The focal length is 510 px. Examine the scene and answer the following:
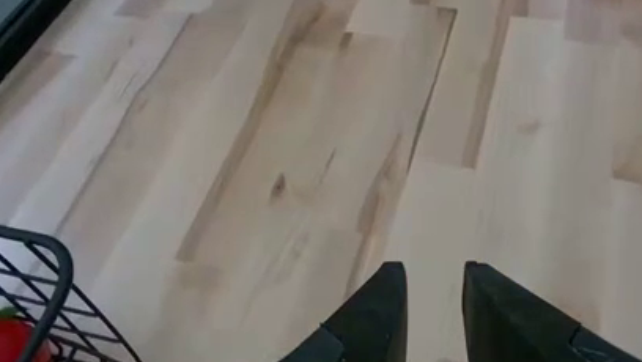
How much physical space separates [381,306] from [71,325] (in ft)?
0.930

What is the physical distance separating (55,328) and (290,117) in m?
0.202

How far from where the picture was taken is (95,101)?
436mm

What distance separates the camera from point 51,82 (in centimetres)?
45.9

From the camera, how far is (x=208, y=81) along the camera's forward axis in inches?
16.76

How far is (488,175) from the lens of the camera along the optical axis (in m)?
0.330

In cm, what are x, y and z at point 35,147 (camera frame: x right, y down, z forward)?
(-21.6, -2.5, 42.1)

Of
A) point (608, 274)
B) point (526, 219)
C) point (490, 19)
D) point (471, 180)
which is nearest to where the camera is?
point (608, 274)

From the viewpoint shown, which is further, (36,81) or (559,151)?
(36,81)

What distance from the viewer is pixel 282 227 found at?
340mm

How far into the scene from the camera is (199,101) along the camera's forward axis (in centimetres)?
41.6

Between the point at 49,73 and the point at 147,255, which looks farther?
the point at 49,73

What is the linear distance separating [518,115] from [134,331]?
0.290 metres

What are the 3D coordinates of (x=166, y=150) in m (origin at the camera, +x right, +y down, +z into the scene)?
(-0.113, -0.022, 0.395)

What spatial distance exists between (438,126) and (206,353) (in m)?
0.212

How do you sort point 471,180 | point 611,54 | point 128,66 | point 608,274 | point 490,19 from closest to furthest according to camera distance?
point 608,274 < point 471,180 < point 611,54 < point 490,19 < point 128,66

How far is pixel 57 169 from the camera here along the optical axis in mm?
405

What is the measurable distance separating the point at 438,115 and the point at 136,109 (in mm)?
237

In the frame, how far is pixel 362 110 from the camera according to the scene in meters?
0.380

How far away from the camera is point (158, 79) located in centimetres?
43.7

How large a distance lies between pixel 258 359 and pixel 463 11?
0.313 meters

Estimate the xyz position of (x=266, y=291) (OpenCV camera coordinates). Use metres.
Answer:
(-0.032, 0.068, 0.318)

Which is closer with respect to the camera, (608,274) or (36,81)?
(608,274)
